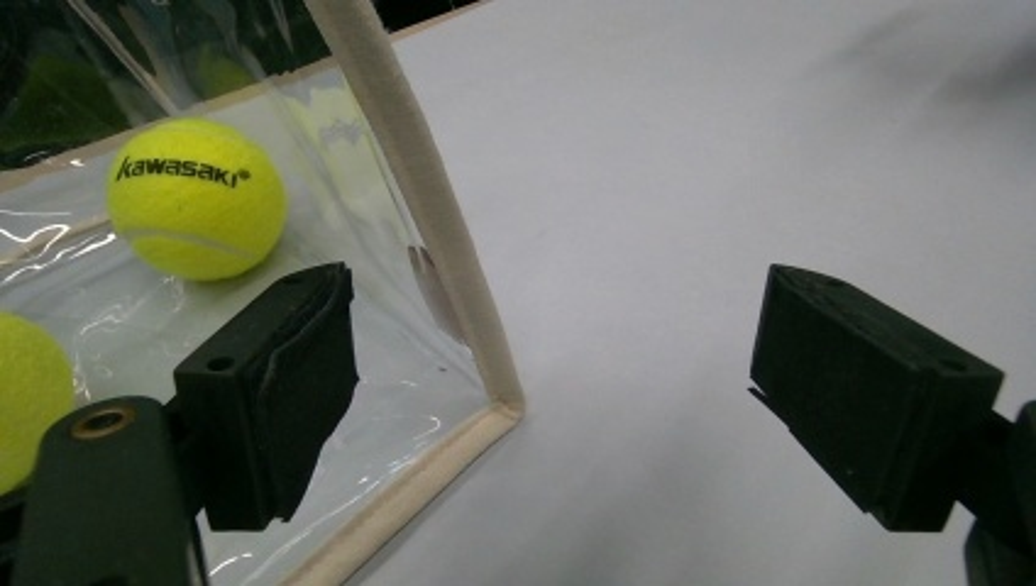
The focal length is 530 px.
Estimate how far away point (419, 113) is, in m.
0.107
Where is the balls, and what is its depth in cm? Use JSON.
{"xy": [196, 198], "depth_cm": 19.4}
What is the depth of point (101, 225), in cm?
28.5
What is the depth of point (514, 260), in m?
0.230
